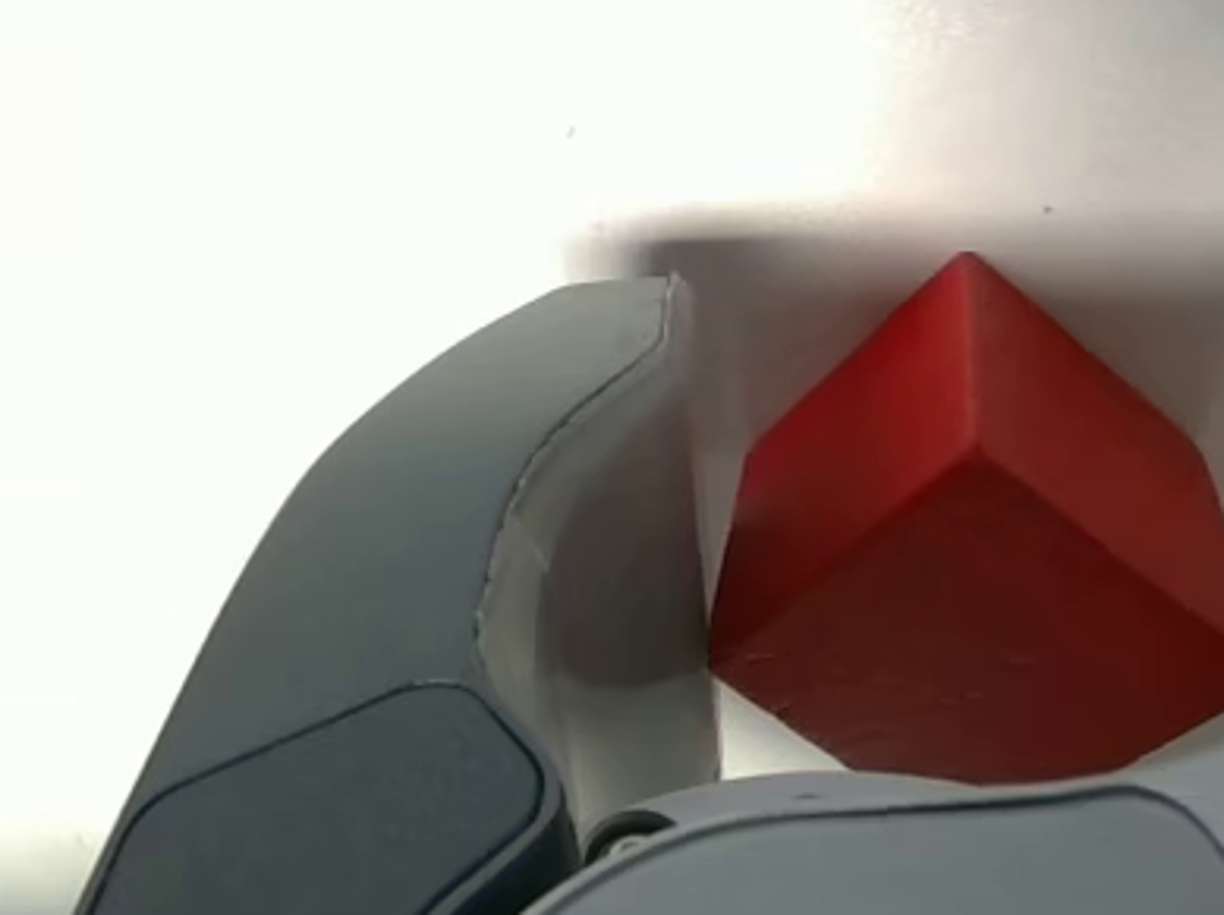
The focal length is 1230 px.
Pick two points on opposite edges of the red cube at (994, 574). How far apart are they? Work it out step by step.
True span ≈ 5.5 cm
Opposite edges: (822, 746), (1156, 413)
Apparent span = √((1156 − 822)² + (746 − 413)²) = 472 px
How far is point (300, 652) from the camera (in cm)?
7.9
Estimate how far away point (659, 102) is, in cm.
13.8
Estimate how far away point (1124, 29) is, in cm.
12.5
